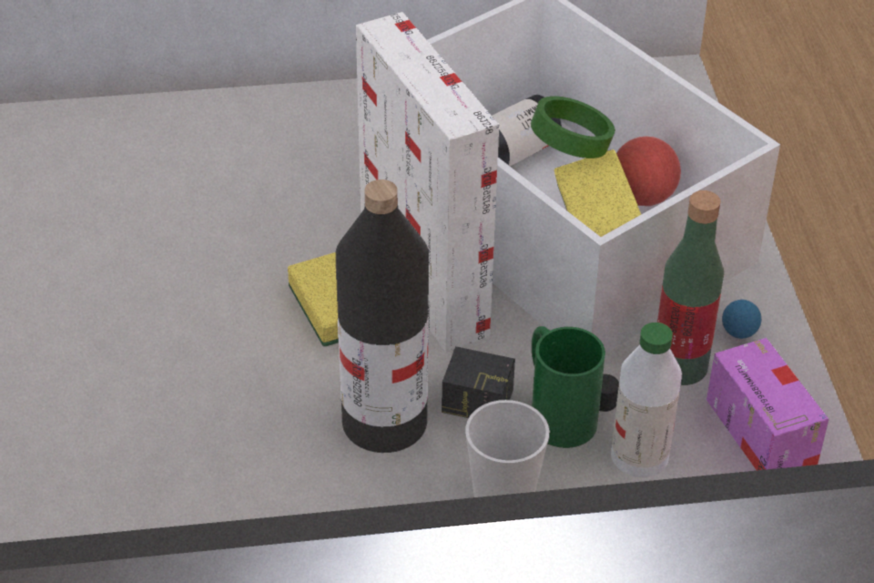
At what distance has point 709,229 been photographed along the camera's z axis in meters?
1.707

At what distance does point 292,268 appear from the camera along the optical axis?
1.916 meters

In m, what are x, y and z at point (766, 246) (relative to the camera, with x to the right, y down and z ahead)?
(0.377, -0.052, 1.996)

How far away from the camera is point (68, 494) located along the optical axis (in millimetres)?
1722

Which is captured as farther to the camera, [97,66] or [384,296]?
[97,66]

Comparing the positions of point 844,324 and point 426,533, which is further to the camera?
point 844,324

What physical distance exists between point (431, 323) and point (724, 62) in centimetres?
195.1

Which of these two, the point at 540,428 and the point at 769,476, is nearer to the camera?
the point at 769,476

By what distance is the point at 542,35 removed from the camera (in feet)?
6.913

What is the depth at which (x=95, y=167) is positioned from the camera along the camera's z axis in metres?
2.086

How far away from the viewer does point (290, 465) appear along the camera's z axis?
5.745 feet

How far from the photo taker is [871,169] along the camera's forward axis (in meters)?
3.409

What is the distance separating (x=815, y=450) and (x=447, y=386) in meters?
0.373

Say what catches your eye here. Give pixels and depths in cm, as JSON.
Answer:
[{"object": "bottle", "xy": [382, 325], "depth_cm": 163.9}]

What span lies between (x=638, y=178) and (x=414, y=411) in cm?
40.1

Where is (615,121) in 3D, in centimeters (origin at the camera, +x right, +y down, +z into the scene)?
(21.2, -20.1, 206.3)

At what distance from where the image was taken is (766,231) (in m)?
2.014

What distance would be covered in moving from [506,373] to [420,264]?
0.214 meters
